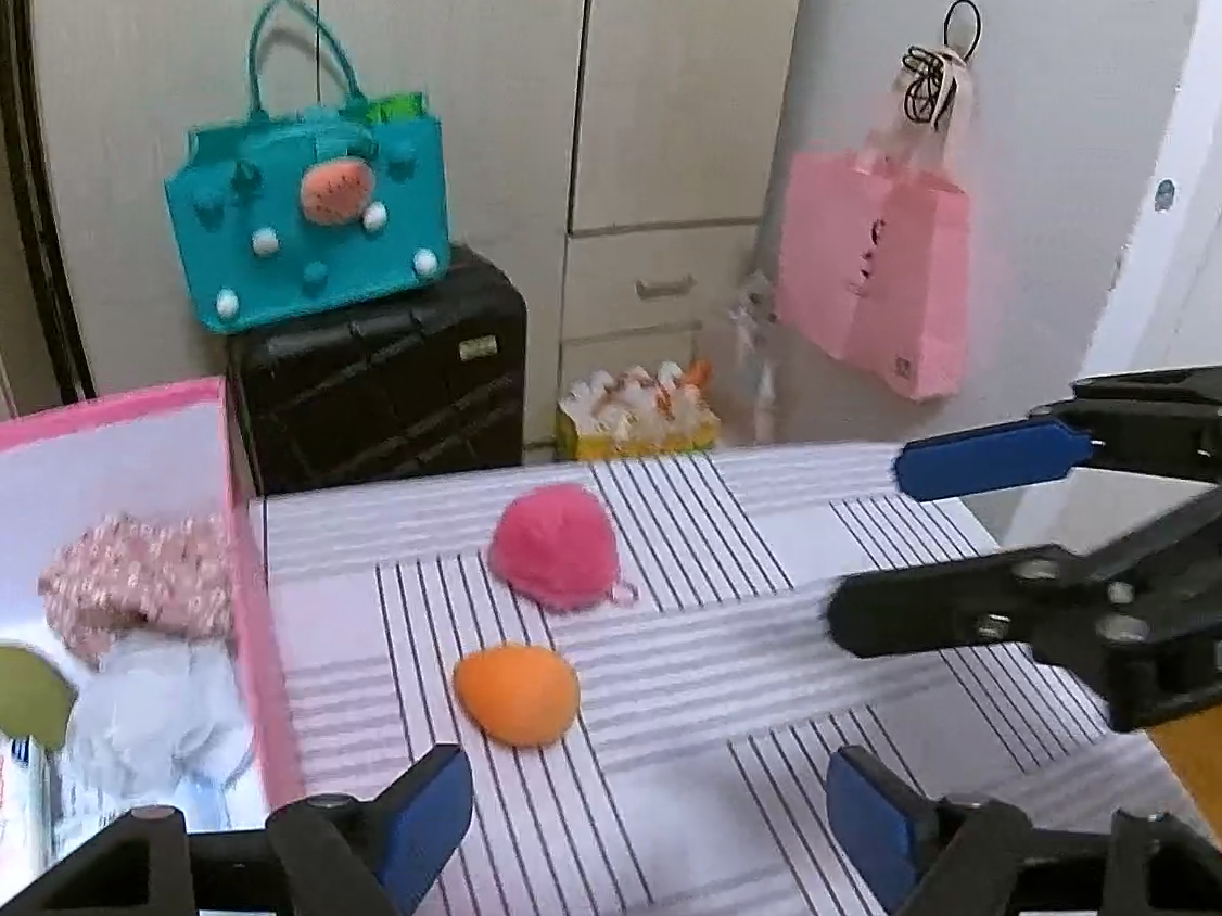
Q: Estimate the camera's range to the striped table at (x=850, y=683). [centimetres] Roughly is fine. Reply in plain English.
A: Seen from the camera, the striped table at (x=850, y=683) lies at a depth of 36 centimetres.
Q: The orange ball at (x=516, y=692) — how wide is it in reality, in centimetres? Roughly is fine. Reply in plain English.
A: To grasp the orange ball at (x=516, y=692), the gripper must open about 5 centimetres.
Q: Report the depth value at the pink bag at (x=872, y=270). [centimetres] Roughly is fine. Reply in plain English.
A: Measured from the camera, the pink bag at (x=872, y=270) is 94 centimetres away.
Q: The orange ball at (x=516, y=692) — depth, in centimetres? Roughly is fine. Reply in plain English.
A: The camera is separated from the orange ball at (x=516, y=692) by 30 centimetres.
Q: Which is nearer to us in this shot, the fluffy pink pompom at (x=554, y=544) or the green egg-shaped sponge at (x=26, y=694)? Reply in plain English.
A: Out of the fluffy pink pompom at (x=554, y=544) and the green egg-shaped sponge at (x=26, y=694), closest to the camera is the green egg-shaped sponge.
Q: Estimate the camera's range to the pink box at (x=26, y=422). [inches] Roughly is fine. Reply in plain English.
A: The distance between the lens and the pink box at (x=26, y=422) is 10 inches.
